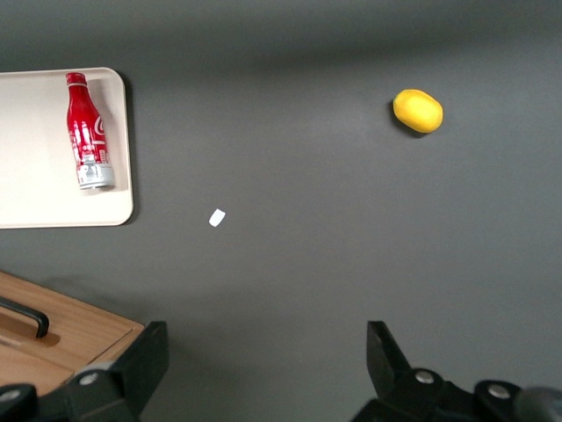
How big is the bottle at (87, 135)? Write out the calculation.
Actual size ≈ 18.9 cm
Edge pixels: (75, 72), (97, 187)
Size in pixels = sqrt((97 - 75)^2 + (187 - 72)^2) = 117 px
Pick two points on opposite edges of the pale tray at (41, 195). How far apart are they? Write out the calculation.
Actual size ≈ 27.3 cm
Edge pixels: (62, 69), (66, 226)
Size in pixels = sqrt((66 - 62)^2 + (226 - 69)^2) = 157 px
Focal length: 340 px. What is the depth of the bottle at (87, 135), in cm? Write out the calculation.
Depth = focal length * actual size / size in pixels = 340 * 18.9 / 117 = 54.9 cm
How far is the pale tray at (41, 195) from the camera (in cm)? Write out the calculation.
Depth = focal length * actual size / size in pixels = 340 * 27.3 / 157 = 59.1 cm
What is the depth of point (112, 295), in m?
0.611
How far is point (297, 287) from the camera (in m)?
0.594
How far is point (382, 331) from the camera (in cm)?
12.6
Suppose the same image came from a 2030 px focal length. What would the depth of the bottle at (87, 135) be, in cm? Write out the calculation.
Depth = focal length * actual size / size in pixels = 2030 * 18.9 / 117 = 327.9 cm
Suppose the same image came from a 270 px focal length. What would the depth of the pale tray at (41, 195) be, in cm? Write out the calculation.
Depth = focal length * actual size / size in pixels = 270 * 27.3 / 157 = 46.9 cm
